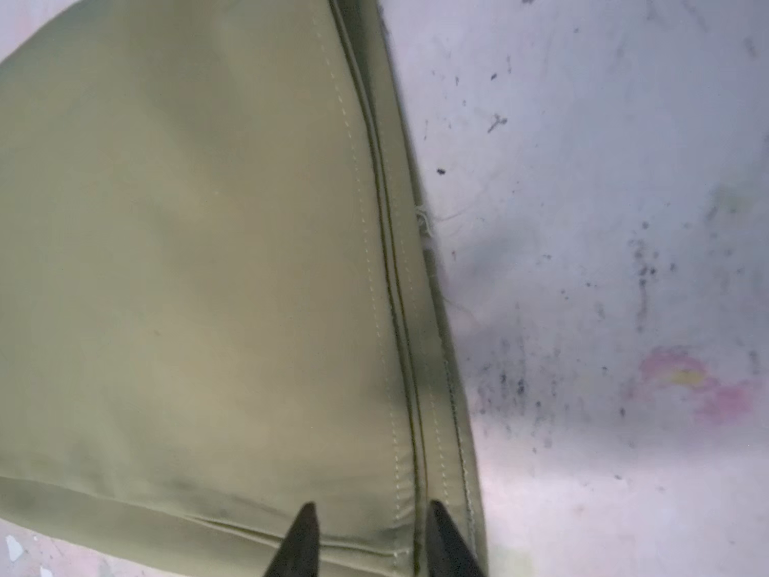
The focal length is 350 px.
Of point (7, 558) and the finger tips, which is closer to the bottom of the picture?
Point (7, 558)
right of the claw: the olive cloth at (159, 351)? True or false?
False
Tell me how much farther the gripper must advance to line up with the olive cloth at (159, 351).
Around 6.7 cm
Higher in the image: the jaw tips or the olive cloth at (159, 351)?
The olive cloth at (159, 351)
